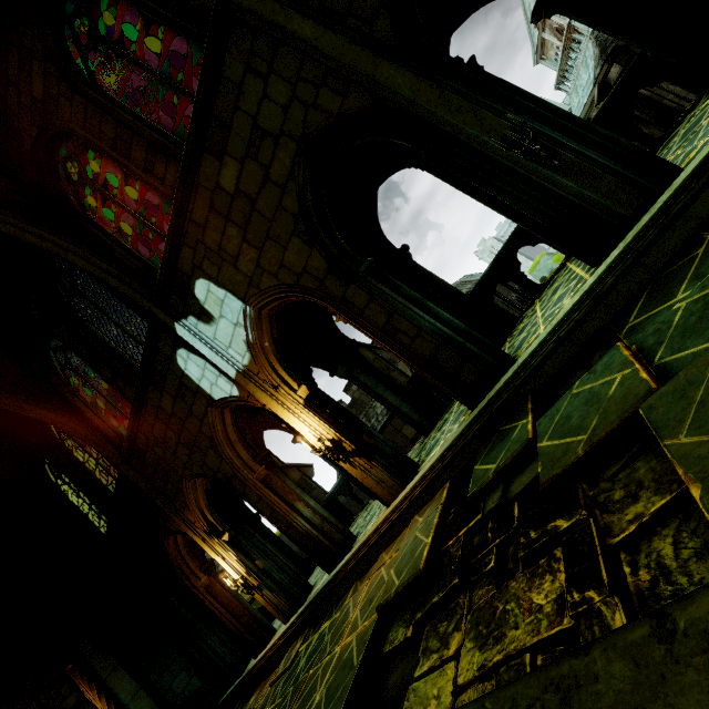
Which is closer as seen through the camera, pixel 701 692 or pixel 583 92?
pixel 701 692

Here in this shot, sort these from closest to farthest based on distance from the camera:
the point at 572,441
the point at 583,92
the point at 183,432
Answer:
the point at 572,441 < the point at 183,432 < the point at 583,92

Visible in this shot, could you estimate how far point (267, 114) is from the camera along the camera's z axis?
5.86 metres

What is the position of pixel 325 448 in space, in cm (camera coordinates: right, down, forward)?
(-58, 185, 702)

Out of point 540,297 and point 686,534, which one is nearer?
point 686,534

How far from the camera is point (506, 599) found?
2.71 metres

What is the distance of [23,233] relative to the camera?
322 inches

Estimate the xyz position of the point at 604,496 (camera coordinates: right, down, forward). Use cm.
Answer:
(173, 98, 245)

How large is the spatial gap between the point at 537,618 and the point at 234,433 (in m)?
8.13

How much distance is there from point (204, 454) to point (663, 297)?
9.63m

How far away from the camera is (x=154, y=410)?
31.8 feet

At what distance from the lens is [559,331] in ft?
13.9

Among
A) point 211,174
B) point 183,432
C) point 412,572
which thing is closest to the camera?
point 412,572

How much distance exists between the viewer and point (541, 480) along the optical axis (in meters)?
2.85

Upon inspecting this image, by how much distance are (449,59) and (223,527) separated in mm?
11960

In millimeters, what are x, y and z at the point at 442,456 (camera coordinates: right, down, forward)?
(1352, 1573, 5441)

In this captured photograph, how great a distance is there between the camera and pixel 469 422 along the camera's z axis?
5125 millimetres

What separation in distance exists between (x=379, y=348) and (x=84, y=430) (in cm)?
969

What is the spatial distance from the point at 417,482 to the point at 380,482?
1388mm

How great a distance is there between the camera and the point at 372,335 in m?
6.32

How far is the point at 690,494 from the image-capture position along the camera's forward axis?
1.94 m

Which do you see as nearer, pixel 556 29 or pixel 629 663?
pixel 629 663

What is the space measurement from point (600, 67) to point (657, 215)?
18331 mm
